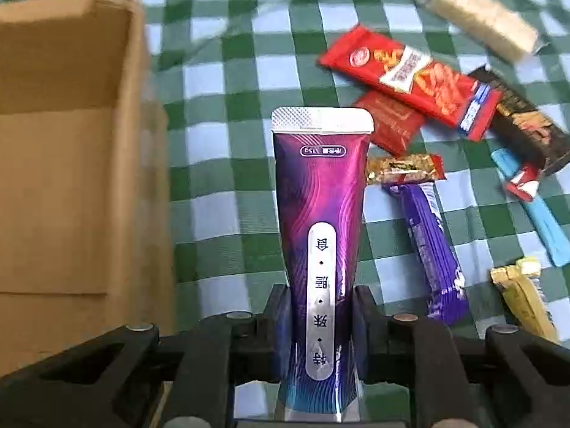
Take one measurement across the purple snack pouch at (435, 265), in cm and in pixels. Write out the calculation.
Physical size ≈ 9.8 cm
Opposite edges: (408, 184), (454, 322)
Size in the image = √((454 − 408)² + (322 − 184)²) = 145 px
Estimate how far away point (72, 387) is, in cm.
6.3
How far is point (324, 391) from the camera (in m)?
0.14
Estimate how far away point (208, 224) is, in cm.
29.6
